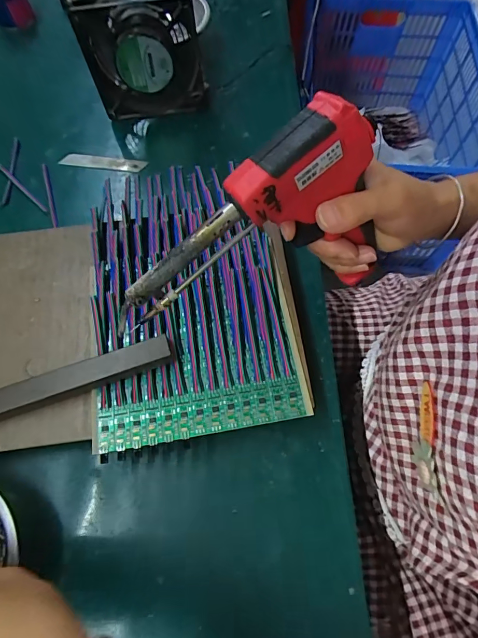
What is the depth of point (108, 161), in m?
0.44
